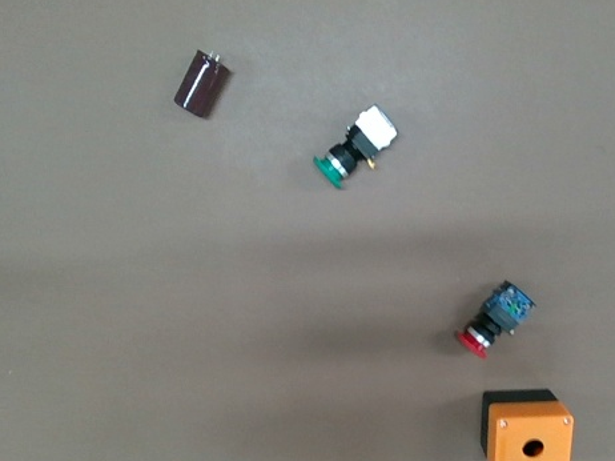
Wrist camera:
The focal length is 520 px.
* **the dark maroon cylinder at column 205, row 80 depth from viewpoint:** 0.460 m.
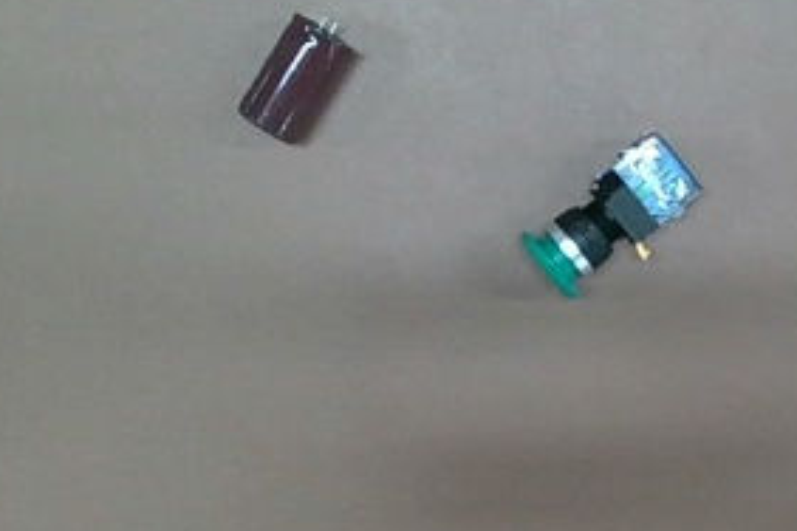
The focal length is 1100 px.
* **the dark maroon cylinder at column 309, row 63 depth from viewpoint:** 0.474 m.
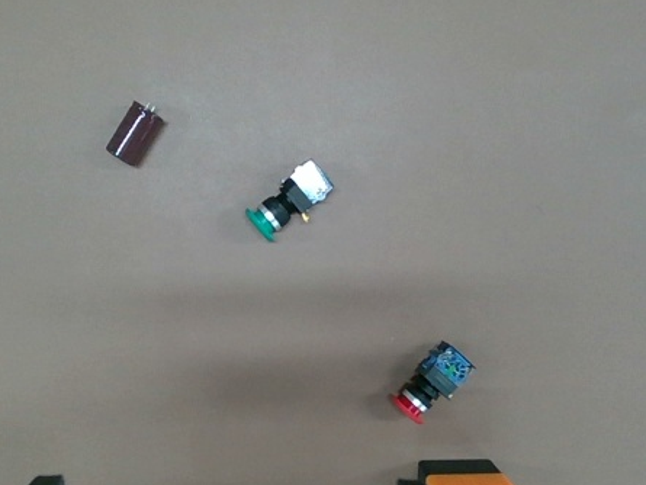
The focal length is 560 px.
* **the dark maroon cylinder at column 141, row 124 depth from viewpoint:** 0.497 m.
